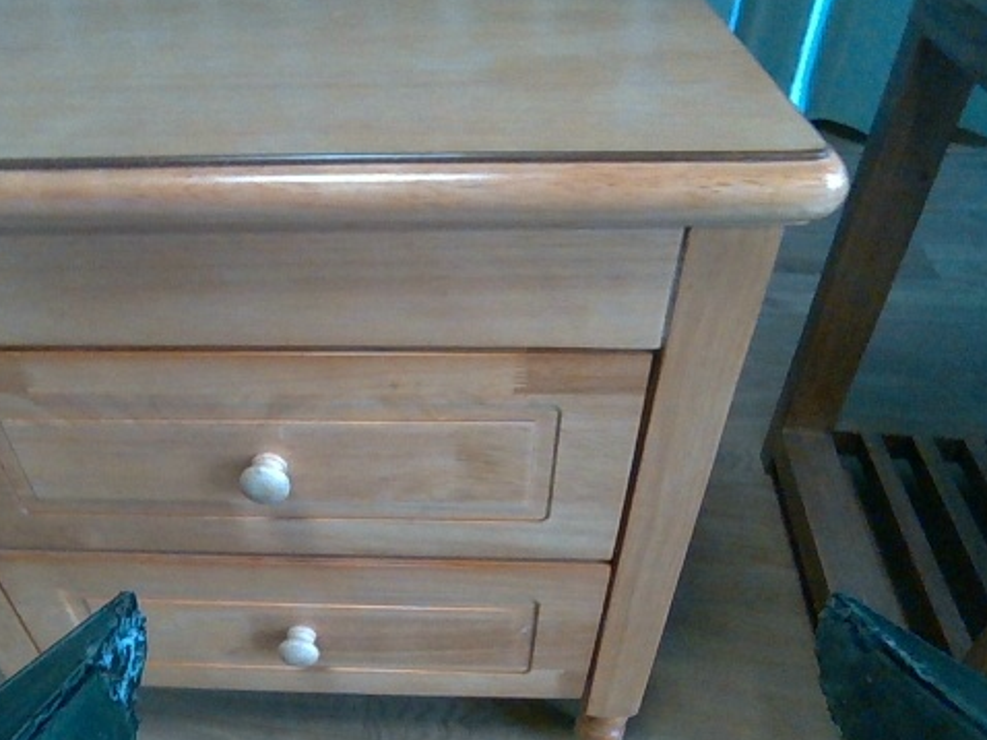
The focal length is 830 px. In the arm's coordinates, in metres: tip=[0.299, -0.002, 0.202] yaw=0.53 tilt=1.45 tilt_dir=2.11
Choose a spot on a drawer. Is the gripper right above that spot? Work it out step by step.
Drawer: at (471, 453)
Where the gripper would land: below the picture
Error right in the picture ≈ 0.016 m
Error up in the picture ≈ 0.248 m
Picture right, in the arm's axes = (cos(yaw), sin(yaw)) = (cos(0.53), sin(0.53)) = (0.863, 0.506)
Picture up, in the arm's axes = (-sin(yaw), cos(yaw)) = (-0.506, 0.863)
Move = error right × picture right + error up × picture up = 0.016 × (0.863, 0.506) + 0.248 × (-0.506, 0.863) = (-0.112, 0.222) m
New position = tip + move = (0.299, -0.002) + (-0.112, 0.222) = (0.187, 0.220) m
Length of the move = √((-0.112)² + 0.222²) = 0.249 m
Lined up (within 0.02 m)? 0.249 ≥ 0.02, so no
